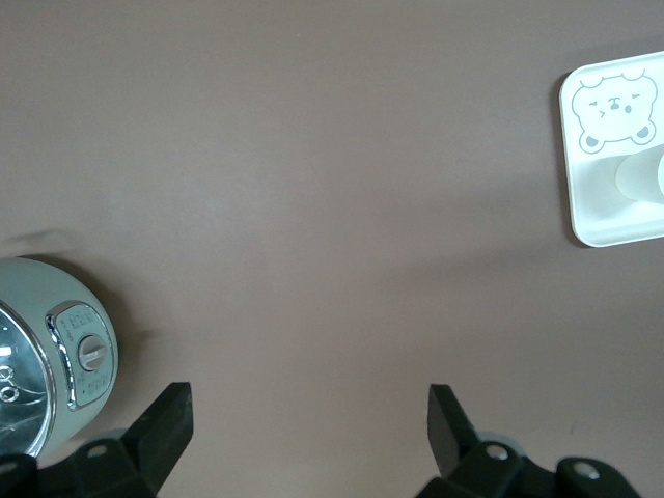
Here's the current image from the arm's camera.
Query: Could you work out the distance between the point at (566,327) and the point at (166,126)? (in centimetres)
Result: The Euclidean distance from the point at (566,327) to the point at (166,126) measures 57.9 centimeters.
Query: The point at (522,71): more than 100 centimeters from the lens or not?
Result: No
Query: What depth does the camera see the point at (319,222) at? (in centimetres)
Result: Measured from the camera, the point at (319,222) is 51.5 centimeters away.
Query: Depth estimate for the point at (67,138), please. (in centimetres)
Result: In this image, the depth of the point at (67,138) is roughly 50.8 centimeters.
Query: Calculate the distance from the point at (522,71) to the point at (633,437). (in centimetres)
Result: The point at (633,437) lies at a distance from the point at (522,71) of about 50.8 centimeters.
